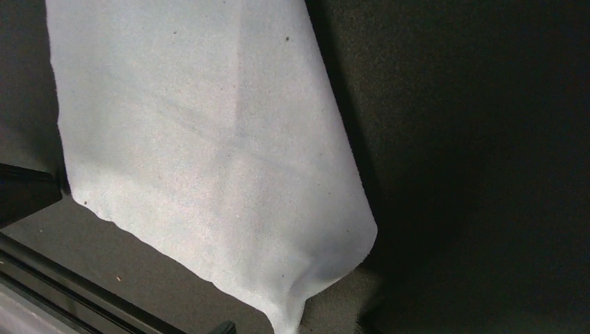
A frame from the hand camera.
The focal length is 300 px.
Operator: The spot at pixel (x=124, y=137) is how far from the camera? Roughly is fine.
Robot: About 118 mm.
Operator: Quick one: depth of the spot at pixel (x=348, y=290)? Roughly is fine.
Robot: About 97 mm.
Operator: Would you say the spot at pixel (x=164, y=253) sits under 80 mm away from the camera? (Y/N)
Robot: N.
Operator: Which has the larger distance to the camera, the spot at pixel (x=549, y=92) or the spot at pixel (x=253, y=168)?
Robot: The spot at pixel (x=253, y=168).
